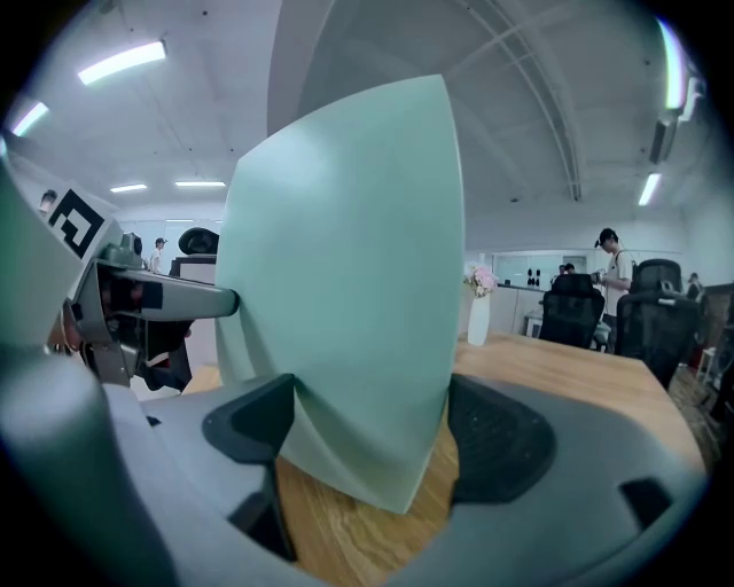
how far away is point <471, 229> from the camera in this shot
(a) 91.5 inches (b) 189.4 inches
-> b
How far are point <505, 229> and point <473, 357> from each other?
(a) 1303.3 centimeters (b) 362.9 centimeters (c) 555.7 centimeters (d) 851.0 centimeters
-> c
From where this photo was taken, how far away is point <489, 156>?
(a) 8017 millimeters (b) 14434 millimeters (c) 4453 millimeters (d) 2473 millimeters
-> d
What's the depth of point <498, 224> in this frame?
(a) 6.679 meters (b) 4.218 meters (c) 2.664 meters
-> b
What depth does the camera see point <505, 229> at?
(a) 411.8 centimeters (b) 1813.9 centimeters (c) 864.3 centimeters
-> a
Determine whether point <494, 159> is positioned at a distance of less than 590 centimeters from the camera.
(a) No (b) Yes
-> b
